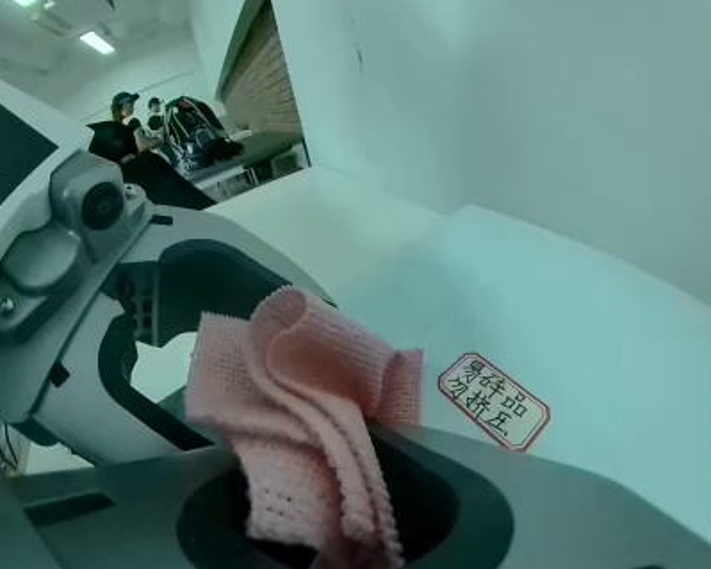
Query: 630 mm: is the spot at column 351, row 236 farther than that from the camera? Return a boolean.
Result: false
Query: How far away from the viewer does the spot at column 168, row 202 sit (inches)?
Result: That's 42.7 in.
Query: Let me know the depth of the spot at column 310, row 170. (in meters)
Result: The camera is 0.657 m from the spot at column 310, row 170.
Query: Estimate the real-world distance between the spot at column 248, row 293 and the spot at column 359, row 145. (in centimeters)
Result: My estimate is 48.0 cm.
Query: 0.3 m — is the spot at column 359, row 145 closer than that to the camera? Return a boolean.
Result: false
